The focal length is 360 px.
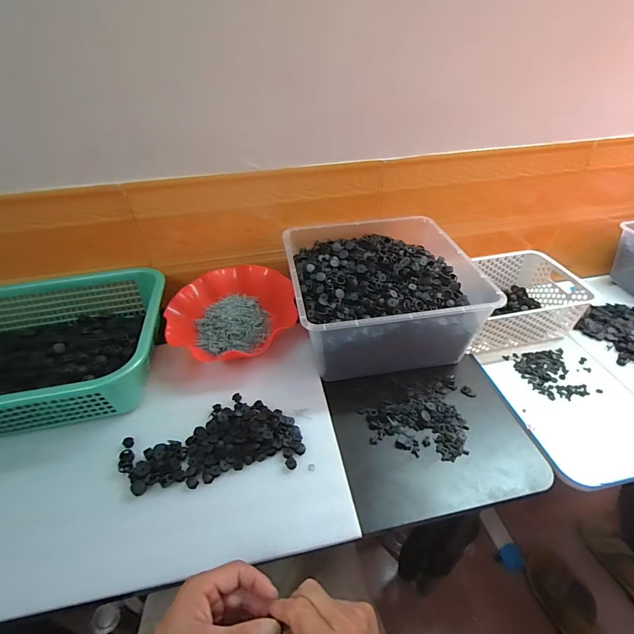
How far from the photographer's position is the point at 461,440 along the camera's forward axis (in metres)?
0.509

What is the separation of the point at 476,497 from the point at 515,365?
389mm

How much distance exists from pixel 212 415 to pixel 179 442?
0.192 ft

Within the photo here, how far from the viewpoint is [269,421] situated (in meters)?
0.516

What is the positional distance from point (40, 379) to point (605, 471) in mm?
871

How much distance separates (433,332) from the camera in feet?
1.797

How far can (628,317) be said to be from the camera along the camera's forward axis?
2.726 feet

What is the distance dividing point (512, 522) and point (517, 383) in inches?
24.08

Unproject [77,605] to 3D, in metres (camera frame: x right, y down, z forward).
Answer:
(-0.254, 0.307, 0.388)

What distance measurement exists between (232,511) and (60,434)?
29.2cm

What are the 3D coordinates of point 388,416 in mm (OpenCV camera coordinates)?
(105, 146, 535)

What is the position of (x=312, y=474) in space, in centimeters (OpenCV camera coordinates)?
(-0.6, 20.4, 47.3)

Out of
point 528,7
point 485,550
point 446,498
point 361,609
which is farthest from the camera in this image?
point 485,550

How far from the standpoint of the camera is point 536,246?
3.052 feet

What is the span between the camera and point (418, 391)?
22.48 inches

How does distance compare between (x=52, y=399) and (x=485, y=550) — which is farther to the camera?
(x=485, y=550)

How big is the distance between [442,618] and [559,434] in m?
0.758

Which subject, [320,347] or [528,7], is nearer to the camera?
[320,347]

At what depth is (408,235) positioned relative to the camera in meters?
0.745

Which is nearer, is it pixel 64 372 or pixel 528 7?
pixel 64 372

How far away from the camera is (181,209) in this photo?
667 mm

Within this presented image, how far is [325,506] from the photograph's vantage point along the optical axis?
438 mm

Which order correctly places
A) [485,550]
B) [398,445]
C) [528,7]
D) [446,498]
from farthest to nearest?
[485,550] > [528,7] > [398,445] > [446,498]
